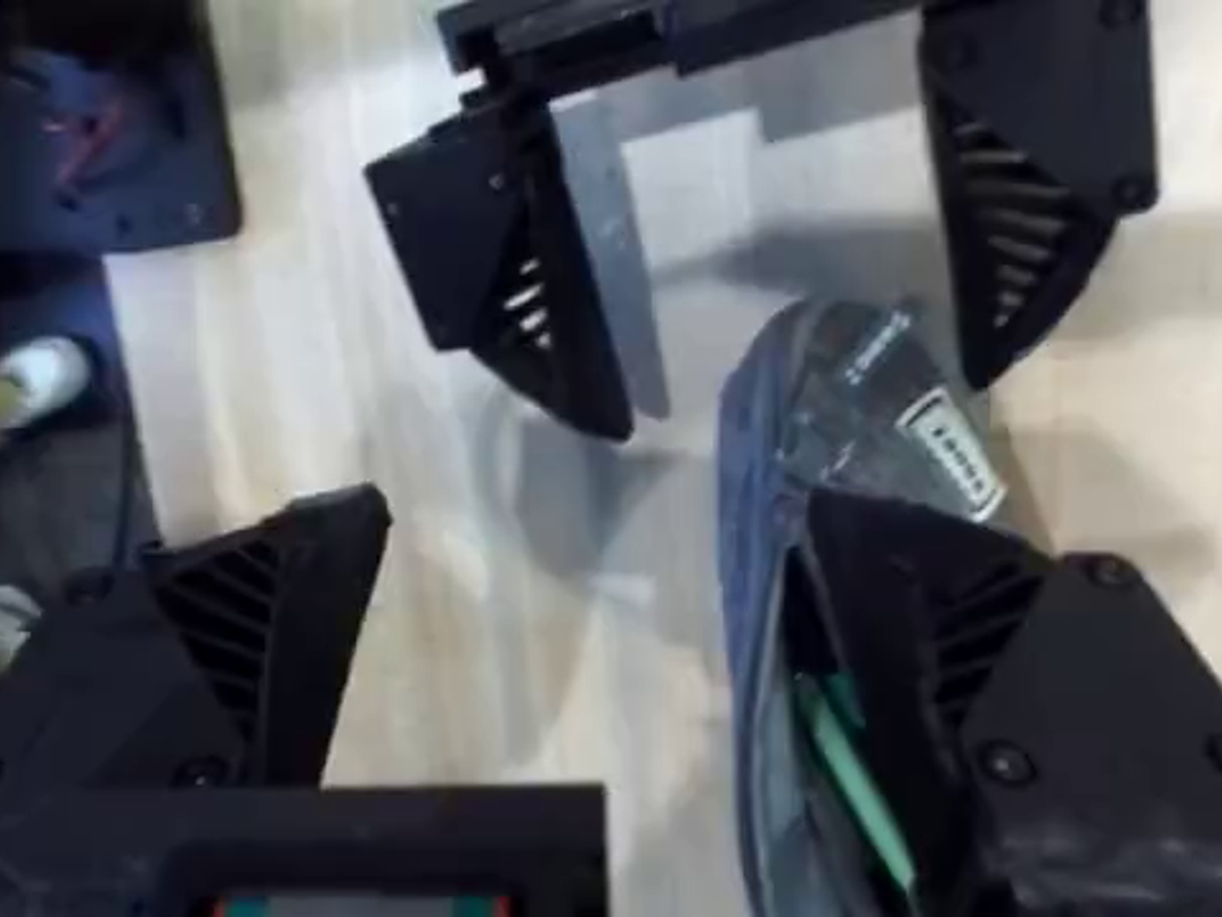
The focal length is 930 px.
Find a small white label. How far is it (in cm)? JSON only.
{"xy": [933, 424], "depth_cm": 26.0}
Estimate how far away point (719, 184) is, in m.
0.310
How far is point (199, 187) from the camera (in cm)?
35.5
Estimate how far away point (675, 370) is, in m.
0.328
